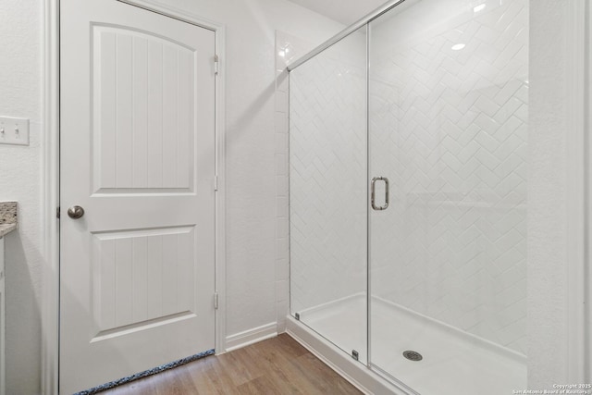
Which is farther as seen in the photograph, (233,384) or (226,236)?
(226,236)

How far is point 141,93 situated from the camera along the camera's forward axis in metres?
1.59

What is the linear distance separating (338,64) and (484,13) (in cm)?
91

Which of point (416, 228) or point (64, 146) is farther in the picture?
point (416, 228)

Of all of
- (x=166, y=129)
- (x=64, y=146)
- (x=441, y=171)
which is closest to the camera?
(x=64, y=146)

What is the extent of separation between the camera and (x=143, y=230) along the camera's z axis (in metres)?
1.62

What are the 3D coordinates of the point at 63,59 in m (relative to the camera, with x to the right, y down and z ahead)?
(-1.11, -0.66, 1.40)

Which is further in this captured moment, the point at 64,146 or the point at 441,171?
the point at 441,171

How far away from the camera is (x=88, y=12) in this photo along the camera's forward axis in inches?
57.2

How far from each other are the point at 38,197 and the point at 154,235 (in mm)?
539

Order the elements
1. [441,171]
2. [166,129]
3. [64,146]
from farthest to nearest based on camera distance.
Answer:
[441,171] > [166,129] > [64,146]

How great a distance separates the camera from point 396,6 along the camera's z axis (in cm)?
143

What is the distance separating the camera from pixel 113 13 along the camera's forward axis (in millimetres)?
1513

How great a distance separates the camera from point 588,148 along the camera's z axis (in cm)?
62

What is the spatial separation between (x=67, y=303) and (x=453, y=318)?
2264 mm

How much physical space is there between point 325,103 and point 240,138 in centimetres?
69

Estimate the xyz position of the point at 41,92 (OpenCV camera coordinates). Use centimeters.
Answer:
(-118, -49, 136)

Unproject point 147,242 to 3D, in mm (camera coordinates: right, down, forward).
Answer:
(-824, 252, 1628)

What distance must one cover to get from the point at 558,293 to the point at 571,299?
0.03 meters

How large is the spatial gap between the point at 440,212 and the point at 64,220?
2.22 metres

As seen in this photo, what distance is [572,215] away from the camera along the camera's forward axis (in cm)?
65

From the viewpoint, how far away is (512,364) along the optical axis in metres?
1.66

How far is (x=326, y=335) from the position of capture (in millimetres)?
1884
